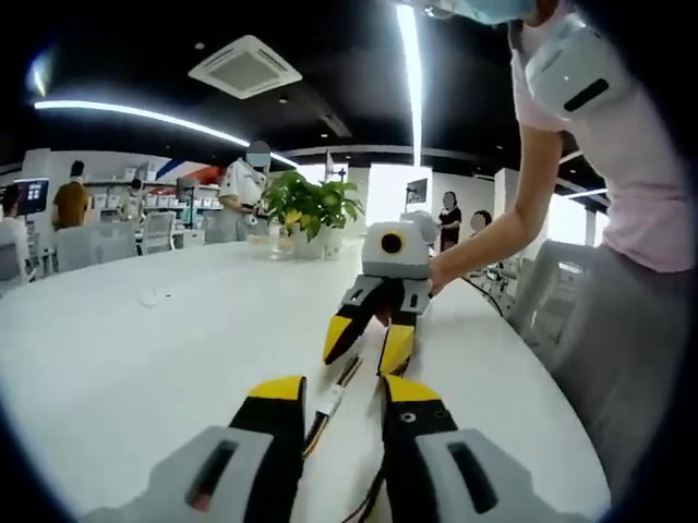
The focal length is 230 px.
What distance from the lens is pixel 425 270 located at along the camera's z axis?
245 mm

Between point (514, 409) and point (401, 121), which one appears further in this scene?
point (401, 121)

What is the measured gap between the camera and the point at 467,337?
0.28 metres

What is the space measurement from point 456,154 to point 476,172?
3.458 feet

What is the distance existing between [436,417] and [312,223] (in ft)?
2.39

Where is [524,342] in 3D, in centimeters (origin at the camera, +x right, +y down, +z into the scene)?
(26.2, 10.5, 25.1)

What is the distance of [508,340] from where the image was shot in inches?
10.34

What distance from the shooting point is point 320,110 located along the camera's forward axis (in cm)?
330.0

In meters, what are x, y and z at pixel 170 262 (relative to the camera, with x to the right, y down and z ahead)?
(-0.598, -0.031, 0.615)

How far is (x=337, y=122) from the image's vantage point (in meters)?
3.79

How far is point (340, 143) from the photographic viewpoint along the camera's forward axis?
473.4 cm

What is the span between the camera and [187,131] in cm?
342.0

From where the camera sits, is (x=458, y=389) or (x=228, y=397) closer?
(x=228, y=397)

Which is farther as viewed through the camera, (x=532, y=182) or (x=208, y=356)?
(x=532, y=182)

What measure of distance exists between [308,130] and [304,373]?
5140mm

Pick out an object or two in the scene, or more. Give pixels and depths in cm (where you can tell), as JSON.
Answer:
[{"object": "tabletop", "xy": [131, 360]}, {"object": "white connector", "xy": [331, 401], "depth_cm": 15.9}, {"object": "pale pink shirt", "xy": [644, 163]}]

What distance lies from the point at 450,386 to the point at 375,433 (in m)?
0.09

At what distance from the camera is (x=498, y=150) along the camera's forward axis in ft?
12.02
